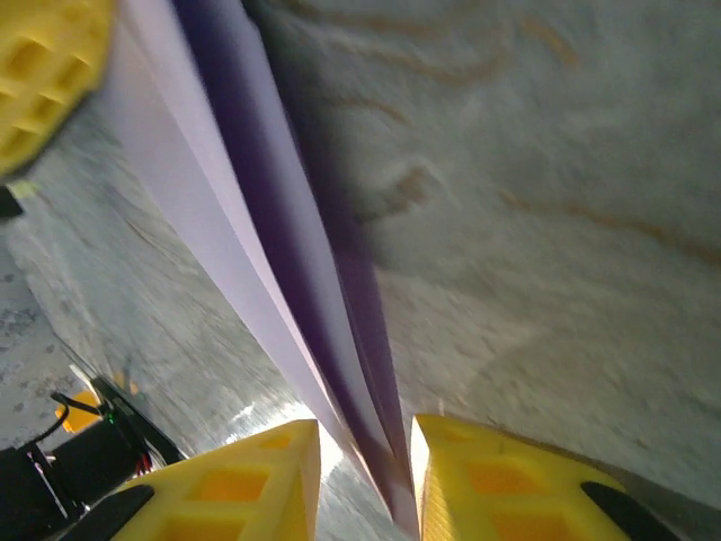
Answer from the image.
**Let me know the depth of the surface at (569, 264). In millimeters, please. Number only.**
60

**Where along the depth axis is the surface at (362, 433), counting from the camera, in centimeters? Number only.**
11

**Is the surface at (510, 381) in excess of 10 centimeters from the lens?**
nope

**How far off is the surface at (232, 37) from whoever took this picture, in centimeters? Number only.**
8

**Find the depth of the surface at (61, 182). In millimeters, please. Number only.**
226

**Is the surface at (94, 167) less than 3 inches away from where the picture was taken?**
nope

